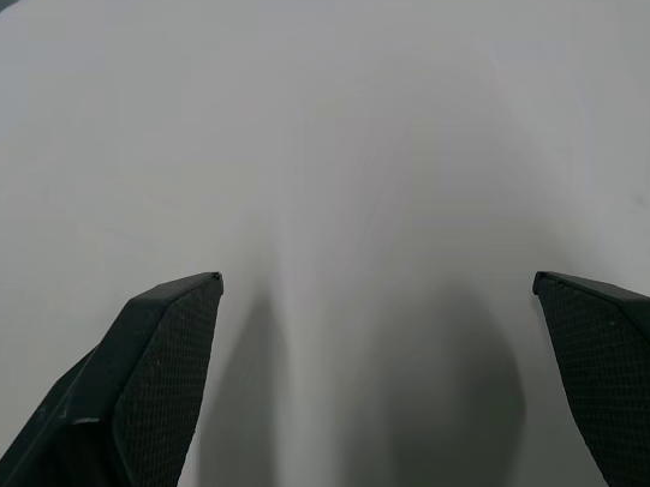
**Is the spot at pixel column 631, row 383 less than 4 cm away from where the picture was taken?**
Nope.

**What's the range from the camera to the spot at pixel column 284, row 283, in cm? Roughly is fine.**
12 cm.

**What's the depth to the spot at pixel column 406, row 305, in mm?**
114 mm.

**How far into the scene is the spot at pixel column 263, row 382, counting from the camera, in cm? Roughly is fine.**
11 cm.

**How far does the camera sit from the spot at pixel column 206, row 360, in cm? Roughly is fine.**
9 cm.

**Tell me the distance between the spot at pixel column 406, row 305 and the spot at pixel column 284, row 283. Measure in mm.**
32 mm.

